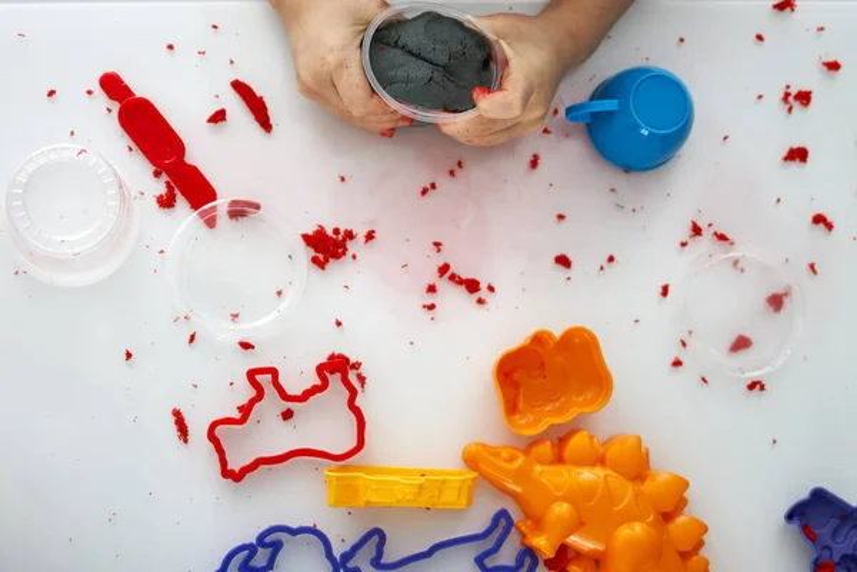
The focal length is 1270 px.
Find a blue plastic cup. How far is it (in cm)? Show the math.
Pixel: (637, 117)
Edges: (569, 120), (692, 110)
Apparent span = √((692 − 569)² + (120 − 110)²) = 123 px
Real span ≈ 6.8 cm
Distance from the camera = focal length × real span / apparent span = 1270 × 6.8 / 123 = 70.2 cm
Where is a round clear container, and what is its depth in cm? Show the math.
Pixel: (236, 269)
Edges: (202, 208), (273, 333)
Apparent span = √((273 − 202)² + (333 − 208)²) = 144 px
Real span ≈ 8.2 cm
Distance from the camera = focal length × real span / apparent span = 1270 × 8.2 / 144 = 72.3 cm
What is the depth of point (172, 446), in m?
0.717
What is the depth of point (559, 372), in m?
0.718
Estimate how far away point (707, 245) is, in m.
0.735
